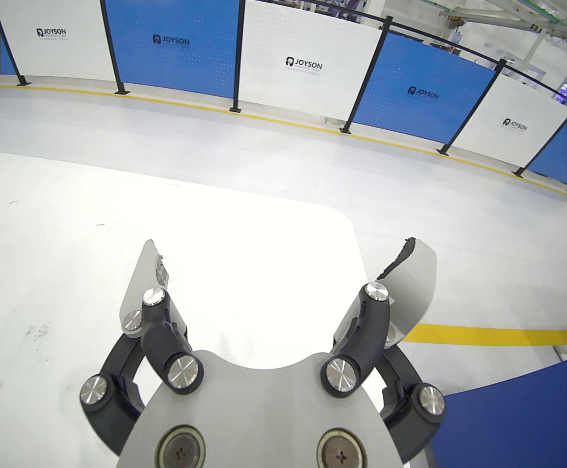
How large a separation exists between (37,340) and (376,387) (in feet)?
1.21

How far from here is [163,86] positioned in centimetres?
237.3

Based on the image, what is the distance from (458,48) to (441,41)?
217 millimetres

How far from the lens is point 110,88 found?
7.913 ft

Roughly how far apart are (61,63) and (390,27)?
3.53 metres

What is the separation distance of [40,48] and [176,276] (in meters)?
3.61

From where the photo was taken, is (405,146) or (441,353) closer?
(441,353)

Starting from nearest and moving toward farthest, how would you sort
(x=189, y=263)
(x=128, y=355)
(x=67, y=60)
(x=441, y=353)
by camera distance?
1. (x=128, y=355)
2. (x=189, y=263)
3. (x=441, y=353)
4. (x=67, y=60)

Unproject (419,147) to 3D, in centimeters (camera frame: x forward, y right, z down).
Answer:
(261.1, 199.4, -108.3)

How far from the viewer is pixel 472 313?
44.60 inches

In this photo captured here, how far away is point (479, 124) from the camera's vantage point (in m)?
2.33

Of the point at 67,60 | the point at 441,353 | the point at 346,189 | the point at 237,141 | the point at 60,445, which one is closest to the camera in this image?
the point at 60,445

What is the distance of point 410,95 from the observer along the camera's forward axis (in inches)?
86.78

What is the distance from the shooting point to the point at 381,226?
4.818 feet

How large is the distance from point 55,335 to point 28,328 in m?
0.04

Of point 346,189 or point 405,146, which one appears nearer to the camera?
point 346,189

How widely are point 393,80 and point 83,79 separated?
3.50m

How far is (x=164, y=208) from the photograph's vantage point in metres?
0.38

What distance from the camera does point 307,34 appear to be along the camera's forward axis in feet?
6.37

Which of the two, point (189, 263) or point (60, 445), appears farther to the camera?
point (189, 263)

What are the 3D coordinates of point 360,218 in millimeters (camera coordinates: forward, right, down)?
(1487, 665, -81)

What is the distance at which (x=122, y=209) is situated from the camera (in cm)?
36.6

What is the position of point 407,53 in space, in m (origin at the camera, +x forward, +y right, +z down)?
(1.948, 1.442, -1.792)
